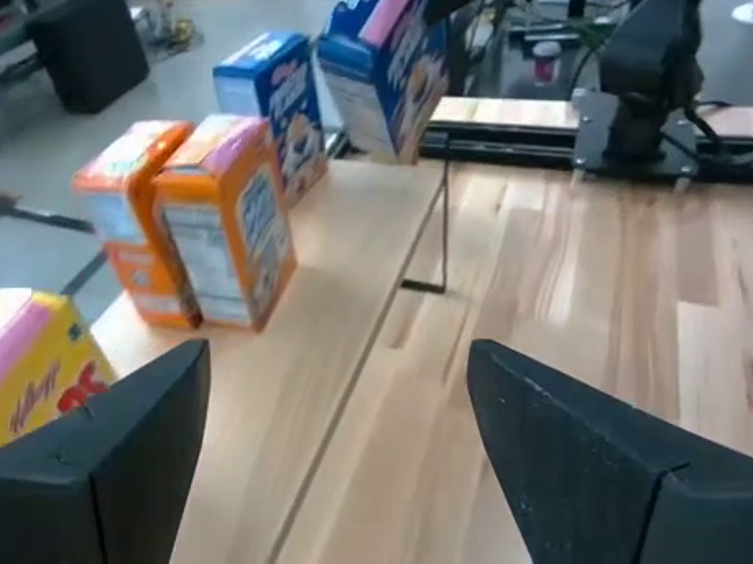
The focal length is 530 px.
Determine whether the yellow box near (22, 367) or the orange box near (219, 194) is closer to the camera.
The yellow box
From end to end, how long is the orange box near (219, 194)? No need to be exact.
Approx. 13 cm
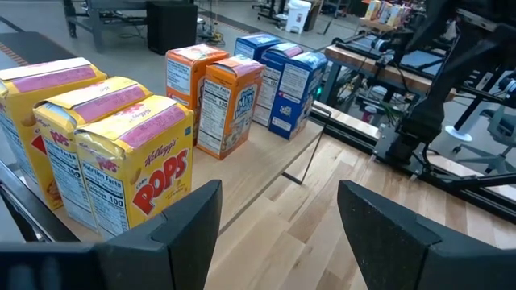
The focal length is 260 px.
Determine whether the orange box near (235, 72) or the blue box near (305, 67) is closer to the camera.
The orange box
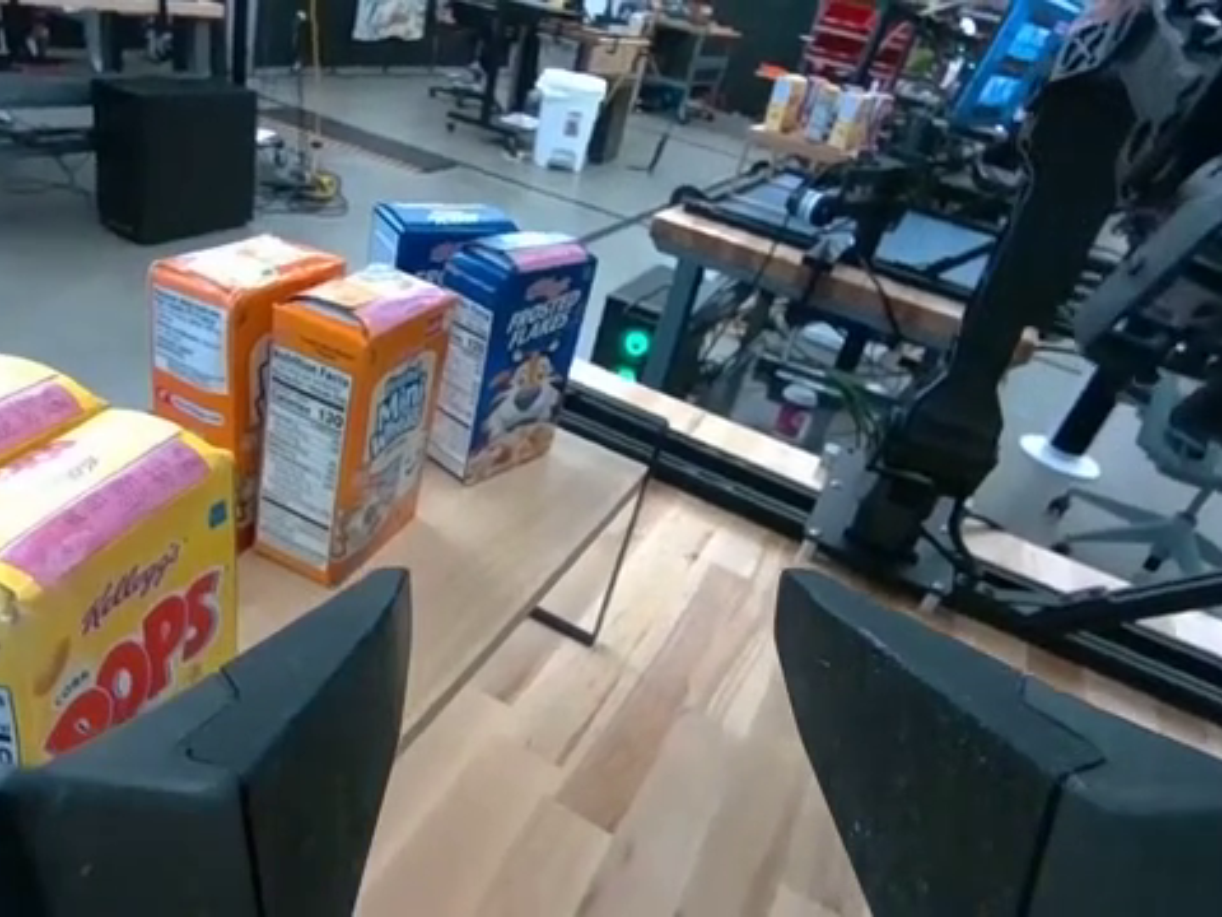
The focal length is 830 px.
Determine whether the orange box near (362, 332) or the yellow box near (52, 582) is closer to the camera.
The yellow box
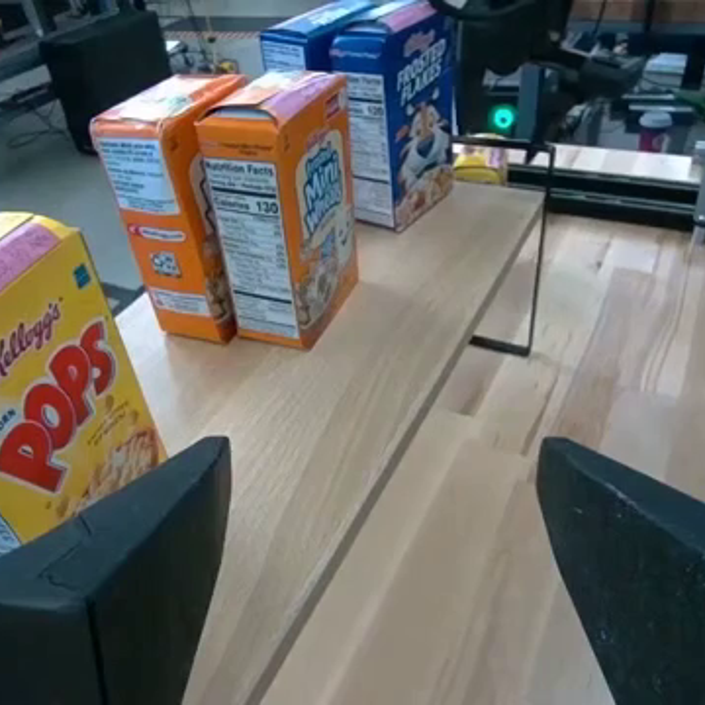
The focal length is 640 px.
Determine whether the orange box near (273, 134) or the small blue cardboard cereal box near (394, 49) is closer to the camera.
The orange box
